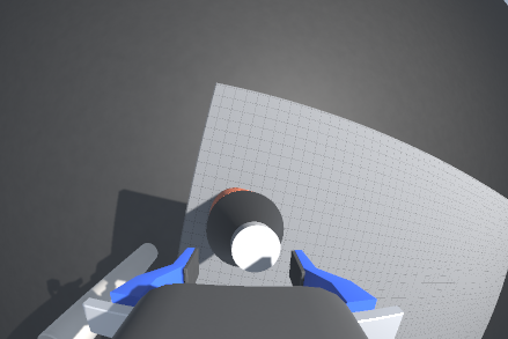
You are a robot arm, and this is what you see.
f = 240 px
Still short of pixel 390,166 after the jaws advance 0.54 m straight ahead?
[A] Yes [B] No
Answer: B
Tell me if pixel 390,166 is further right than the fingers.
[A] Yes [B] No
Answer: A
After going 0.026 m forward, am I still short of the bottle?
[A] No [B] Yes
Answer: A
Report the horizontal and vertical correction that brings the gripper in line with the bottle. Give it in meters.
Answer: Right 0.003 m; up 0.009 m
